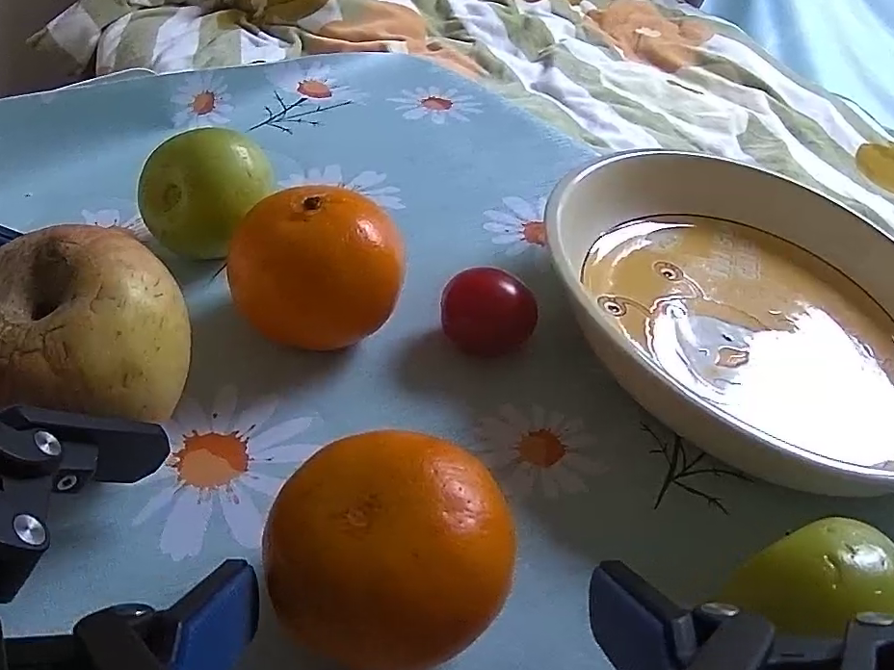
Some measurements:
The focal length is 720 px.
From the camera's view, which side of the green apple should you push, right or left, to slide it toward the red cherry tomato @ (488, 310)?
left
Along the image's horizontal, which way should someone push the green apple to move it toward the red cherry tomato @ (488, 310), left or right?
right
